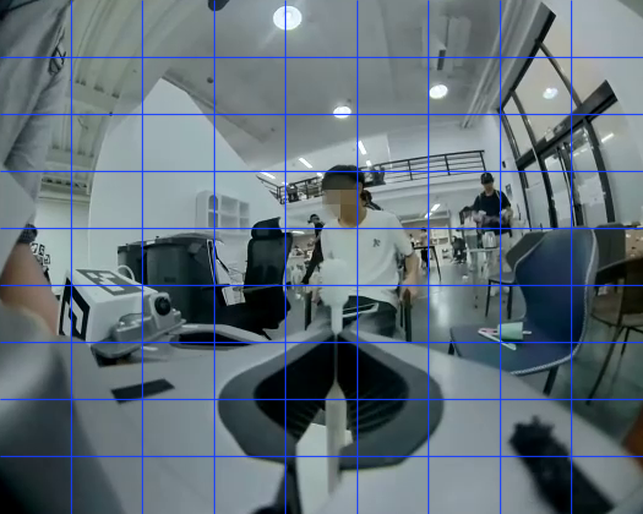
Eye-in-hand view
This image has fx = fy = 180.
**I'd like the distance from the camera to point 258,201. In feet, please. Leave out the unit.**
12.8

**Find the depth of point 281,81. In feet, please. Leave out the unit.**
11.9

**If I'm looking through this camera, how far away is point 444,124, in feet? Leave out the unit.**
13.9

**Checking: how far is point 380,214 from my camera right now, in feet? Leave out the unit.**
2.8

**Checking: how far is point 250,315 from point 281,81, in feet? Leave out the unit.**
18.4

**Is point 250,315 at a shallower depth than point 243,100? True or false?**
true

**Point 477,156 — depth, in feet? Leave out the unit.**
12.8

